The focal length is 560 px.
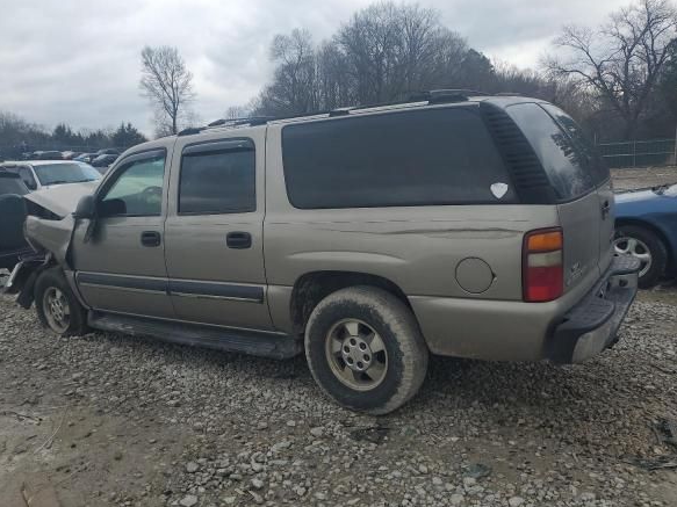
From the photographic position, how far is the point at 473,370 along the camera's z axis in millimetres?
4008

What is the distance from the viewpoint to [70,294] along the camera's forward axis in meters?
5.19

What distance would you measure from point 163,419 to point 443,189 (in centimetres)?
231

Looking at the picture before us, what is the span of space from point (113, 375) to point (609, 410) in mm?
3573

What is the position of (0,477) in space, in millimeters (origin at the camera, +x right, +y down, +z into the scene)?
(-1886, 1250, 3081)

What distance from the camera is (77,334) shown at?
530 cm

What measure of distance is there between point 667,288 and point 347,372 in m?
4.43

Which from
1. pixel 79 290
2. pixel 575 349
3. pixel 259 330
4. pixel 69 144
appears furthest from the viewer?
pixel 69 144

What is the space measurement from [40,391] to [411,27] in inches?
2560

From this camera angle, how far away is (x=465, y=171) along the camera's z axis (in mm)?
3030

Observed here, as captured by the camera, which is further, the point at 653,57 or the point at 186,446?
the point at 653,57

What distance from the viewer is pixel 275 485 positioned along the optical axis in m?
2.88

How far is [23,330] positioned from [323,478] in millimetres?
4216

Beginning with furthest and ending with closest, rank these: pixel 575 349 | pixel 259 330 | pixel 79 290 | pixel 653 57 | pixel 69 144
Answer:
pixel 69 144 → pixel 653 57 → pixel 79 290 → pixel 259 330 → pixel 575 349

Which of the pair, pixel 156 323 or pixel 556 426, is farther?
pixel 156 323

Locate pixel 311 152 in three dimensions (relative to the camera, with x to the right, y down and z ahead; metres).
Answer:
(-0.17, -0.65, 3.58)

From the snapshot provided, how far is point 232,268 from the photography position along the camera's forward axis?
3.85m

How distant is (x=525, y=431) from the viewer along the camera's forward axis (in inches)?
128

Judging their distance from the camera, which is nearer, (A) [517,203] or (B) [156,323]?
(A) [517,203]

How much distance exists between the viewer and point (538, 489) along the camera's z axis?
8.95ft

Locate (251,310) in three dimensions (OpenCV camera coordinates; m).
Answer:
(-0.61, 0.40, 3.85)

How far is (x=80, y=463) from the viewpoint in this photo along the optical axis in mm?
3163

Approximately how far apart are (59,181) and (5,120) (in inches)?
2635
